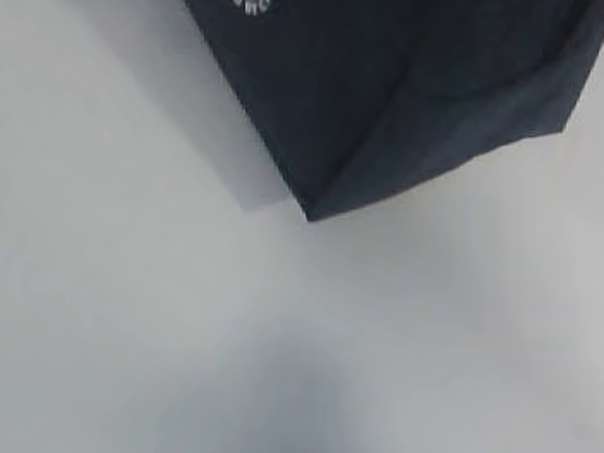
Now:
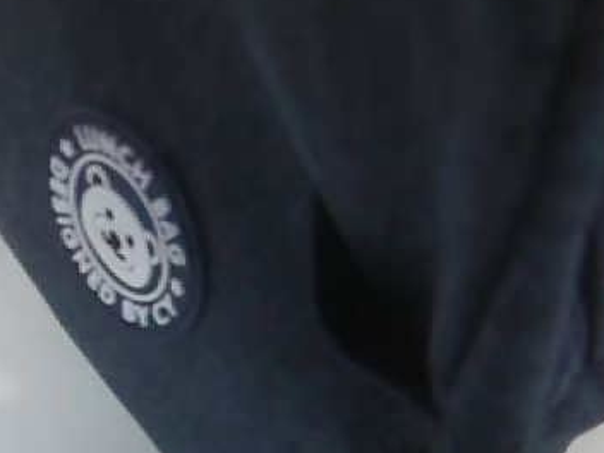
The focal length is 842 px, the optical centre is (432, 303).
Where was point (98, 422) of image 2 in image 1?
[202, 253]
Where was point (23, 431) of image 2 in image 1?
[159, 249]
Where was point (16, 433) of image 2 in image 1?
[155, 249]
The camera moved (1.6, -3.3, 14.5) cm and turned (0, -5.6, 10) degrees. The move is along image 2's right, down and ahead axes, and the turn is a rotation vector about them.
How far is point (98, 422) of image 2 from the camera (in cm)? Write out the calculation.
Match in image 1: (202, 253)
Lens distortion: small
With the camera's turn undone = (202, 253) rotated by (0, 5.6, -10) degrees = (283, 287)
Shift in x = 283 - 98 = 185 px
Pixels from centre = 283 - 432 = -149 px
Depth = (focal length * move right - pixels from centre * move ahead) / shift = (842 * 1.6 - (-149) * 14.5) / 185 = (1347.2 - (-2160.5)) / 185 = 3507.7 / 185 = 19.0 cm
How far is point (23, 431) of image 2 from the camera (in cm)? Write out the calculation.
Match in image 1: (159, 249)
Lens distortion: small
With the camera's turn undone = (159, 249) rotated by (0, 5.6, -10) degrees = (242, 290)
Shift in x = 242 - 23 = 219 px
Pixels from centre = 242 - 432 = -190 px
Depth = (focal length * move right - pixels from centre * move ahead) / shift = (842 * 1.6 - (-190) * 14.5) / 219 = (1347.2 - (-2755)) / 219 = 4102.2 / 219 = 18.7 cm
